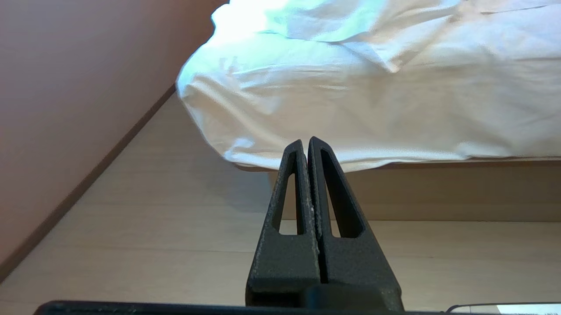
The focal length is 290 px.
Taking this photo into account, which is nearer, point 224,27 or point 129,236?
point 224,27

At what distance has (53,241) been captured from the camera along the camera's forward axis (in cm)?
105.4

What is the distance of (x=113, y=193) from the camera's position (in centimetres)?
122.2

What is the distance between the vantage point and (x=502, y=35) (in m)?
0.549

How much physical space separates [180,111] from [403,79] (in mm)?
1414

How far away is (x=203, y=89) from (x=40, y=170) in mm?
851

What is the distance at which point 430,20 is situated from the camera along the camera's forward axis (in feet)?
1.894

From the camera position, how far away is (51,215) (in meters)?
1.107

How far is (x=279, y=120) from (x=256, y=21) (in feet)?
0.917

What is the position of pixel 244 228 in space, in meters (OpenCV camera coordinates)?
(-0.119, 0.229, 0.984)

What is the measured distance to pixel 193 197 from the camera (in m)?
1.136

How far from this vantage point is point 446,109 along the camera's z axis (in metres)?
0.600

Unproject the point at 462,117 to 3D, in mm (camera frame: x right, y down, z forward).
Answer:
(386, -94, 599)

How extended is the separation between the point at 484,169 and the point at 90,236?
4.240 ft

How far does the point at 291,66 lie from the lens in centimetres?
62.3

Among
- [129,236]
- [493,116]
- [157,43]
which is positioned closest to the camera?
[493,116]

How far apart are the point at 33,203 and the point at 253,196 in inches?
31.56

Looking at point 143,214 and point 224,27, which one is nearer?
point 224,27

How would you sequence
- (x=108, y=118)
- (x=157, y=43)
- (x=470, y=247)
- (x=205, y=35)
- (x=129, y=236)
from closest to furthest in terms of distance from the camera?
(x=470, y=247) < (x=129, y=236) < (x=108, y=118) < (x=157, y=43) < (x=205, y=35)

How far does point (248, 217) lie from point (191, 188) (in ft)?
1.019

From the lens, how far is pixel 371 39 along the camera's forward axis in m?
0.563

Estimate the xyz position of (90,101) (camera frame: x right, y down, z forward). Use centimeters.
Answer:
(-85.9, -27.3, 130.1)
